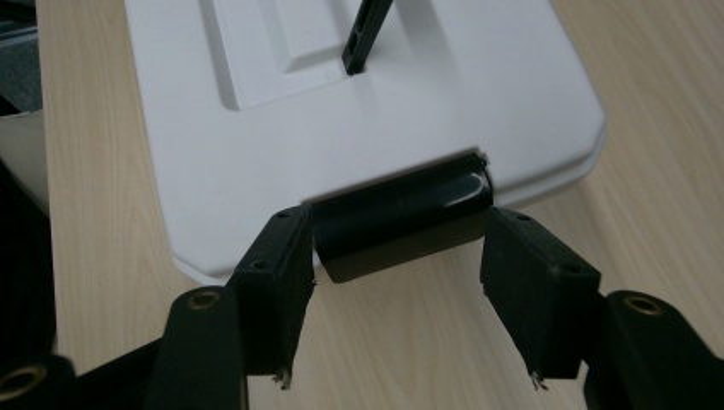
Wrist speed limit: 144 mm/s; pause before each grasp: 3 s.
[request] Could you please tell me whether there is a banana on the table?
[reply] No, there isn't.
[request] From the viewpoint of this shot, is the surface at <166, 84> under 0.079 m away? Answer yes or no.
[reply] No.
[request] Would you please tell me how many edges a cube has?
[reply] Twelve edges.
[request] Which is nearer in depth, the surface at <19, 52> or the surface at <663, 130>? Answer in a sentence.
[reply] Of the surface at <19, 52> and the surface at <663, 130>, the lower depth value goes to the surface at <663, 130>.
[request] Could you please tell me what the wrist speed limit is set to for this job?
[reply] The wrist speed limit is set to 144 mm/s.
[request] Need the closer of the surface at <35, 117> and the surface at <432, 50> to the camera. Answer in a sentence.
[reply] Of the surface at <35, 117> and the surface at <432, 50>, the shallower in depth is the surface at <432, 50>.
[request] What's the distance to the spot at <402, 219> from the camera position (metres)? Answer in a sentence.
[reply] Relative to the camera, the spot at <402, 219> sits at a depth of 0.133 m.
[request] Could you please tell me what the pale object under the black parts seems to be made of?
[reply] It seems to be made of moulded plastic.
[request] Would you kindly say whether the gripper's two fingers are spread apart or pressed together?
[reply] Spread apart.
